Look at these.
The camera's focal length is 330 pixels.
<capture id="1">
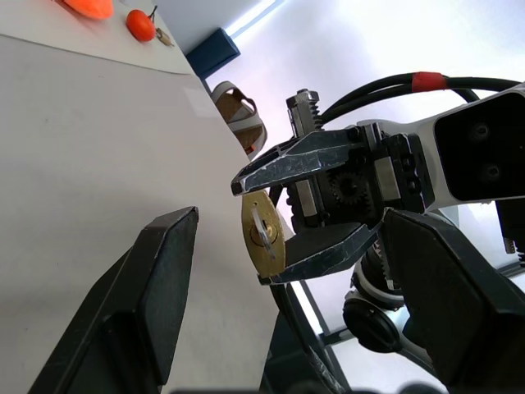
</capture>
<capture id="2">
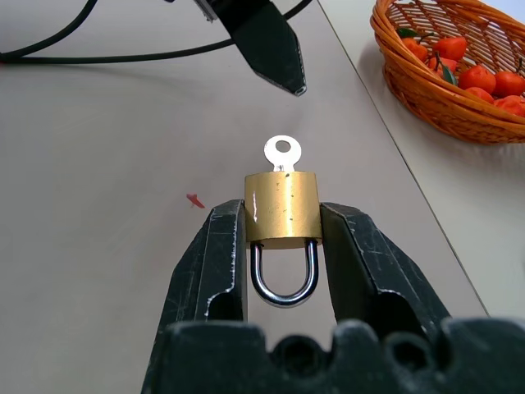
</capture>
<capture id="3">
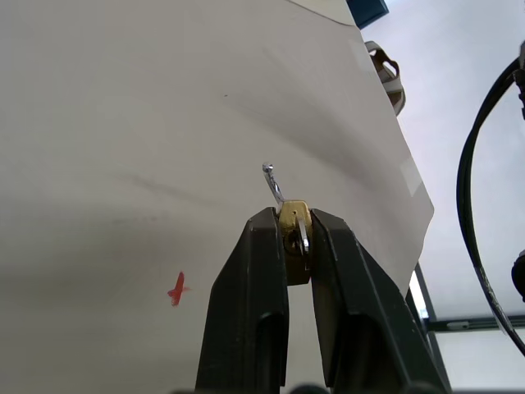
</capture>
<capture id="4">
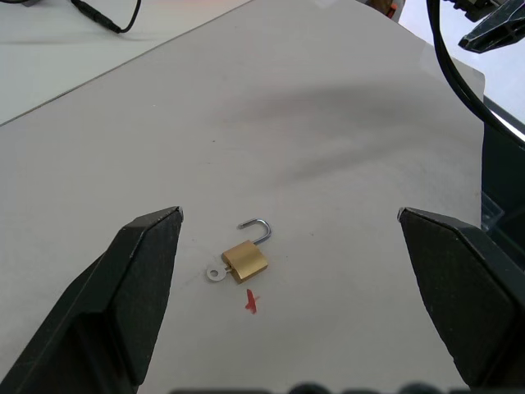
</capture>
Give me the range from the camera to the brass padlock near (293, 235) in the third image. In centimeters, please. about 9.1 cm
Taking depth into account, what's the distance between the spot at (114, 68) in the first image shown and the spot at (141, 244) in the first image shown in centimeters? about 40.0 cm
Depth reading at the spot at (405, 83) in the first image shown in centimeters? about 16.4 cm
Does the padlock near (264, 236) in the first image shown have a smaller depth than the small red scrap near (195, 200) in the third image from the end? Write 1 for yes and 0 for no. 1
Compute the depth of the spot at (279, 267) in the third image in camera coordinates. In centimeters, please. about 6.9 cm
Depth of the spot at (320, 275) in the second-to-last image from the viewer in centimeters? about 7.7 cm
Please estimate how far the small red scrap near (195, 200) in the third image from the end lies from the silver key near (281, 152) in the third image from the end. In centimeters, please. about 12.8 cm
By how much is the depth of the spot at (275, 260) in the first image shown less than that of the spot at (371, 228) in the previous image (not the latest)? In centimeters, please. 26.2 cm
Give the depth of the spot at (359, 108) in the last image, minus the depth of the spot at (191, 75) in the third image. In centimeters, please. 17.4 cm
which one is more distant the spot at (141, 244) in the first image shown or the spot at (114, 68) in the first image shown the spot at (114, 68) in the first image shown
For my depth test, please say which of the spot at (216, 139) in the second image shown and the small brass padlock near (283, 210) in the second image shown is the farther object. the spot at (216, 139) in the second image shown
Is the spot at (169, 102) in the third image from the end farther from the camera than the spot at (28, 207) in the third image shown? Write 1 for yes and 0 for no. 1
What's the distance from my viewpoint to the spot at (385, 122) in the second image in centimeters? about 36.5 cm
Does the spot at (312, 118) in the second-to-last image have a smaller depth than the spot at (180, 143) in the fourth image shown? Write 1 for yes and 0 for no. 0
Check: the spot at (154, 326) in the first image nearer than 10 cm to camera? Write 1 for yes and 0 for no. 1
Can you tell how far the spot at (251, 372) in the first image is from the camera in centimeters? about 31.7 cm
